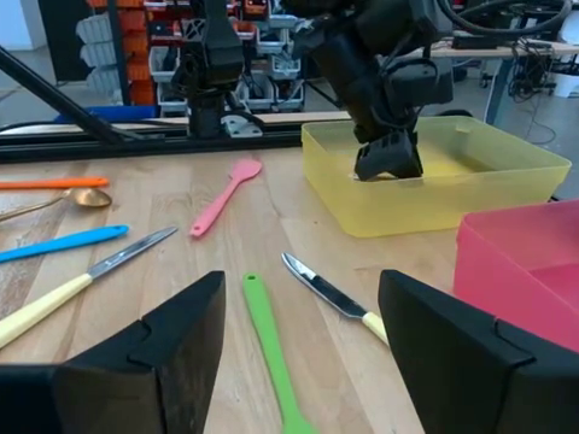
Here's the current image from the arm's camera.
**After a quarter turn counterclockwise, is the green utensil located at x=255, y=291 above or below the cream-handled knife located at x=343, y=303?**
below

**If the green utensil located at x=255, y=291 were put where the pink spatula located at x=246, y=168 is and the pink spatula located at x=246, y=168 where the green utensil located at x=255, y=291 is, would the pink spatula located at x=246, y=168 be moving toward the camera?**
yes

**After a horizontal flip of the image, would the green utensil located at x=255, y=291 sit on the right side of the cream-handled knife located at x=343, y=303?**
yes

